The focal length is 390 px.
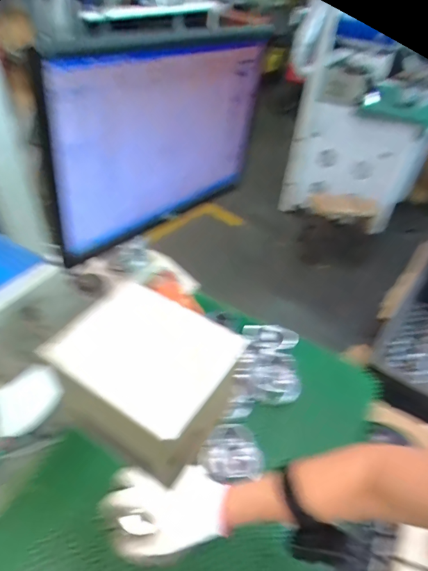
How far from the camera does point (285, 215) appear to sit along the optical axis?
2.17 meters

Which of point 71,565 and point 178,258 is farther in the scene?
point 178,258

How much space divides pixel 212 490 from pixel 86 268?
0.57 metres

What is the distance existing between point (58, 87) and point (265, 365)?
0.54 metres

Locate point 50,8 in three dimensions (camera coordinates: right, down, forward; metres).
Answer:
(-0.802, -1.357, 1.915)

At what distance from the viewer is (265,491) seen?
1.487 feet

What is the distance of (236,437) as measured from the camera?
0.60 metres

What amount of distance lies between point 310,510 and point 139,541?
0.21 meters

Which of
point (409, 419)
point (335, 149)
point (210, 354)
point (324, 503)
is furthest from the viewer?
point (335, 149)

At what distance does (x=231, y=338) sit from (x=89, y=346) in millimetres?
105

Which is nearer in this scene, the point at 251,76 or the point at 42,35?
the point at 251,76

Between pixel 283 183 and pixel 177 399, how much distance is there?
6.085 feet

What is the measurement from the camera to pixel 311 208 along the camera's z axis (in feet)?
6.80

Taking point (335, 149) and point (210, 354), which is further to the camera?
point (335, 149)

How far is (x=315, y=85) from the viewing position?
5.413ft

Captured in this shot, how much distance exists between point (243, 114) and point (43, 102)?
0.36 meters

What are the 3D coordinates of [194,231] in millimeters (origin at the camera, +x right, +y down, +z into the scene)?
(-105, -287, 2081)

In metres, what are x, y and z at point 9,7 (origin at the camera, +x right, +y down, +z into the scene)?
(-0.955, -1.296, 1.824)

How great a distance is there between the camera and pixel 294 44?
71.44 inches

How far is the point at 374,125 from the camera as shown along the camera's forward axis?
1540 millimetres

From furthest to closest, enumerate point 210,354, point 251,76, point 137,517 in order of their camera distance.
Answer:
point 251,76 > point 137,517 > point 210,354

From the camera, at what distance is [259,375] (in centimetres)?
70.1

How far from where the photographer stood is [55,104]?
426 millimetres
